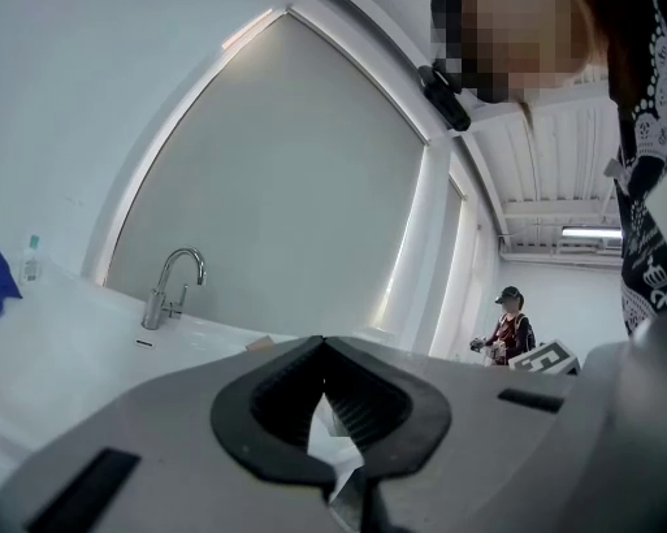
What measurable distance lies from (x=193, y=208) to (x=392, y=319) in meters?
1.39

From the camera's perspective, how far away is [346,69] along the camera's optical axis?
0.97m

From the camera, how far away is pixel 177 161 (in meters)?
0.56

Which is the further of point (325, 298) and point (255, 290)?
point (325, 298)

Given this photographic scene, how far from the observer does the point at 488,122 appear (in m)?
1.23

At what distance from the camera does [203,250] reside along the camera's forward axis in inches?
26.91

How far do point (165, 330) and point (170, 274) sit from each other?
0.27m

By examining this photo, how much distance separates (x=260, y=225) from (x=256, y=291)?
29.8 cm

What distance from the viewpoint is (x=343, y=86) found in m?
0.97

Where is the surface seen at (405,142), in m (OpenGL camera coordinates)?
(0.614, 1.024, -1.408)

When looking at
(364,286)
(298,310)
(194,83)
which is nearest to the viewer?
(194,83)

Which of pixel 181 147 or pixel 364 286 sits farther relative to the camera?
pixel 364 286

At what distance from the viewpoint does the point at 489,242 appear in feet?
8.97

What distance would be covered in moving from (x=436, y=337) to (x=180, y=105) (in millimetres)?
2795

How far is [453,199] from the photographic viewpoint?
2.09 m

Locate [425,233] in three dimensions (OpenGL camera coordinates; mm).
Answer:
(720, 247, -1444)

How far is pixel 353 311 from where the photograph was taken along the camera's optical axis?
1.25 meters

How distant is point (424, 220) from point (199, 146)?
1546 mm

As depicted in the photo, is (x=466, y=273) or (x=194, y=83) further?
(x=466, y=273)

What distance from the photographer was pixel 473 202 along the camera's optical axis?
7.200 ft

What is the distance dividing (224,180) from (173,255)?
0.42 metres

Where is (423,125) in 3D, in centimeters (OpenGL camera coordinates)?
(84.5, 126.7, -145.1)

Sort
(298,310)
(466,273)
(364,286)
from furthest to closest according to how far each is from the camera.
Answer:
1. (466,273)
2. (364,286)
3. (298,310)
